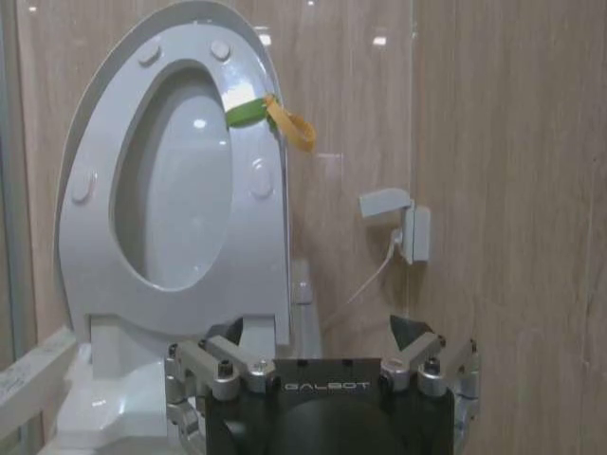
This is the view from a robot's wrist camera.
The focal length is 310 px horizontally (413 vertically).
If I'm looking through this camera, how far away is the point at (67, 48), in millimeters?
853mm.
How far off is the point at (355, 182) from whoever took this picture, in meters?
0.840m.
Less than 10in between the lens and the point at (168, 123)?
No.
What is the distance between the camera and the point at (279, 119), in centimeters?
47.0cm.
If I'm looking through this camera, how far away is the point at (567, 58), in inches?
12.5in.
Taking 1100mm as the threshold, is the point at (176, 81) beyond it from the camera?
No.
